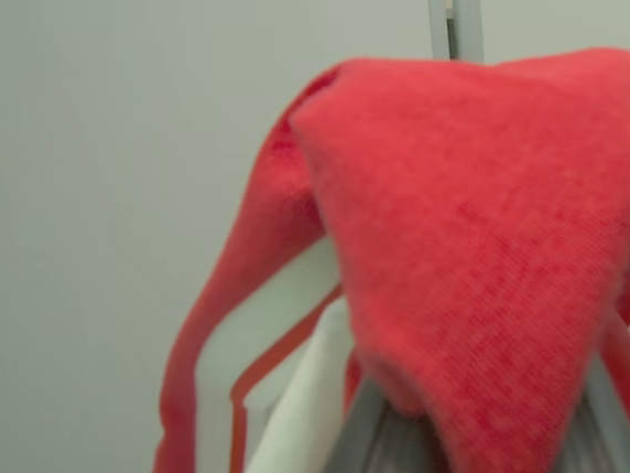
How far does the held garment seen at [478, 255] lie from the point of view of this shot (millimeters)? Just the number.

65

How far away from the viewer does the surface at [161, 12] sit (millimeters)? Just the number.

569

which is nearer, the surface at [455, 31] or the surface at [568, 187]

surface at [568, 187]

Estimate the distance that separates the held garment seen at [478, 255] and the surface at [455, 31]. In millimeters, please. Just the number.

724

